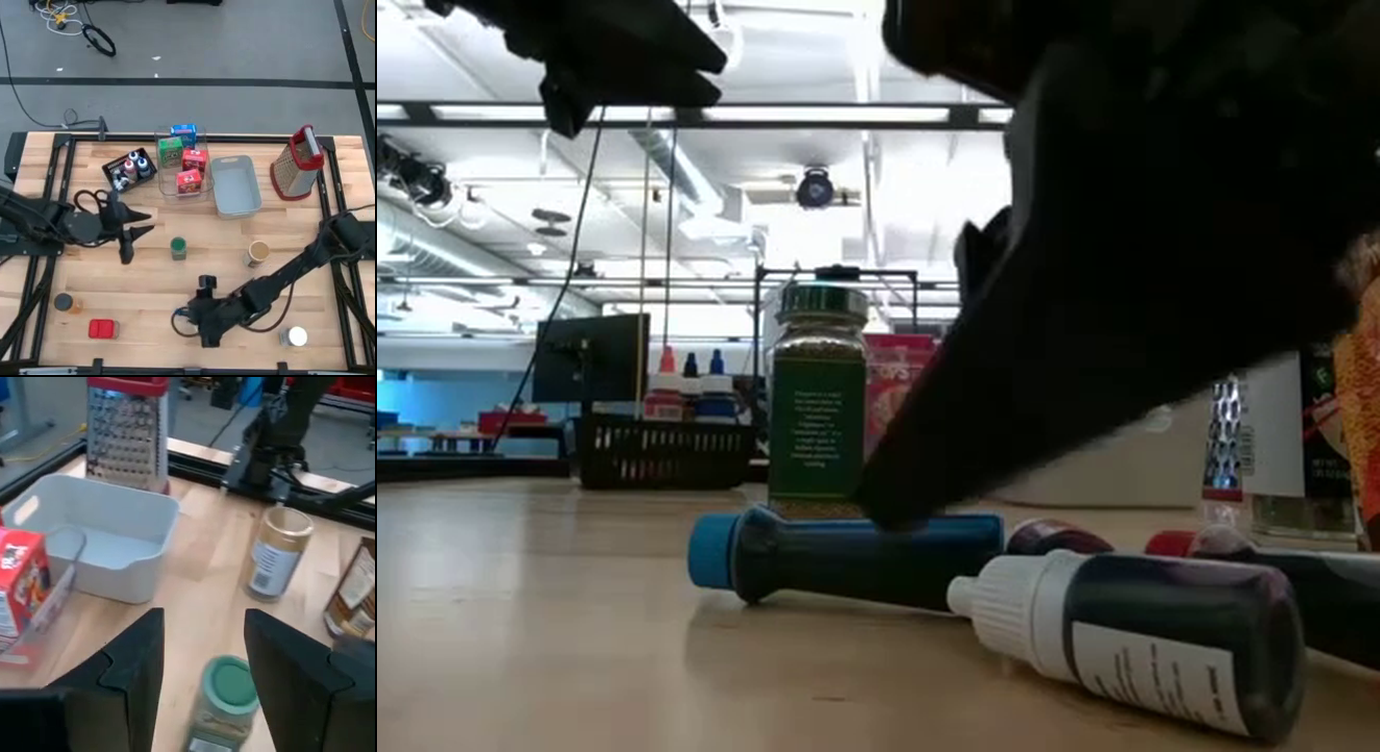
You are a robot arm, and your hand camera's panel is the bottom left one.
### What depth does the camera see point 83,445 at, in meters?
0.690 m.

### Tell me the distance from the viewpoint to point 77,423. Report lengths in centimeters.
298.3 cm.

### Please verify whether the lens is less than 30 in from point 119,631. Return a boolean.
True

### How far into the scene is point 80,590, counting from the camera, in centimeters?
40.6 cm.

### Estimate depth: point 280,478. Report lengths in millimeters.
657 mm.

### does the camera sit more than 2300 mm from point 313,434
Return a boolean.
True

